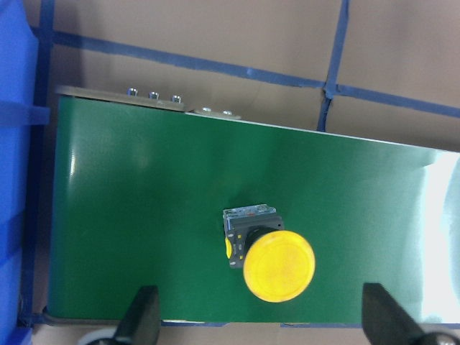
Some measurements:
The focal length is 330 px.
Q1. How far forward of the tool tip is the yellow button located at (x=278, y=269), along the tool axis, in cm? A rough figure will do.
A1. About 4 centimetres

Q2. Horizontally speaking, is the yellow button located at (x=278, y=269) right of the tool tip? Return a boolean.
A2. True

